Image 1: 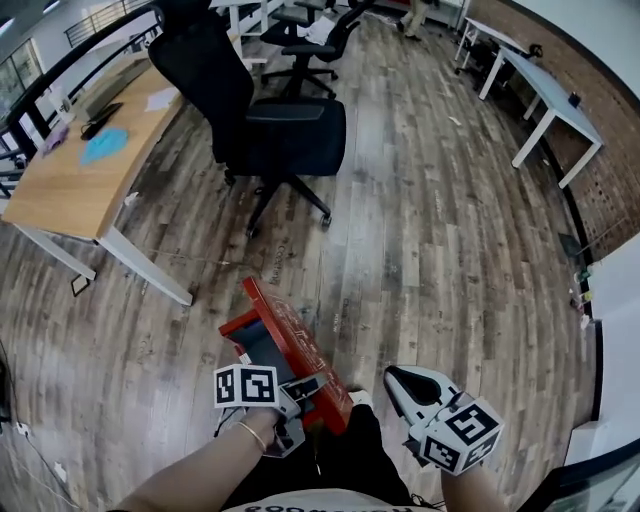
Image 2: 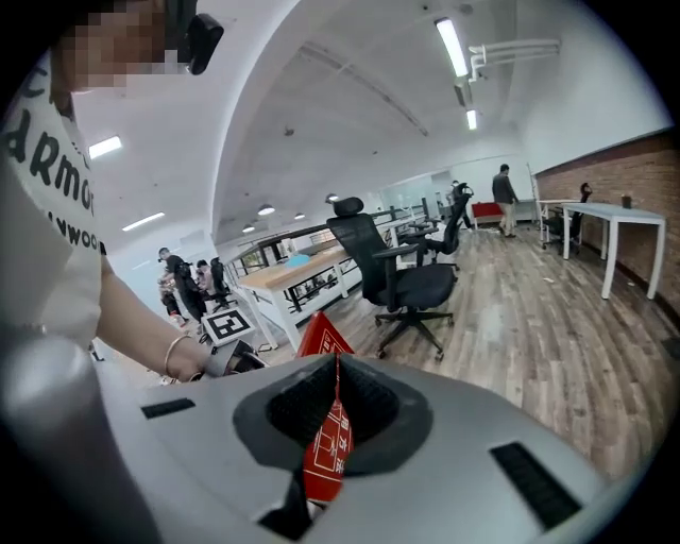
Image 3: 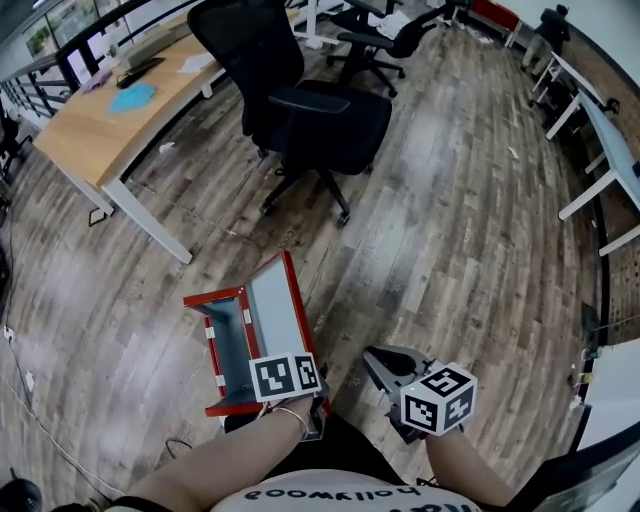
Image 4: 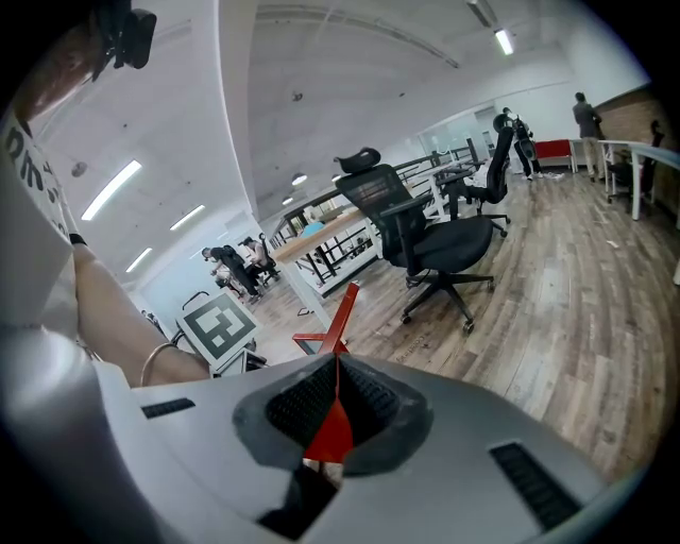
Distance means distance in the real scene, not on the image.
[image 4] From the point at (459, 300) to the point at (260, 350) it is 1.85 m.
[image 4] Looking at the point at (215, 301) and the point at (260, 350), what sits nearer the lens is the point at (215, 301).
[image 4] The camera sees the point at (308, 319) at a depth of 1.64 m.
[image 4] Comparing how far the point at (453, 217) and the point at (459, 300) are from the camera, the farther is the point at (453, 217).
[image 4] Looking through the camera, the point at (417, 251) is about 0.78 m away.
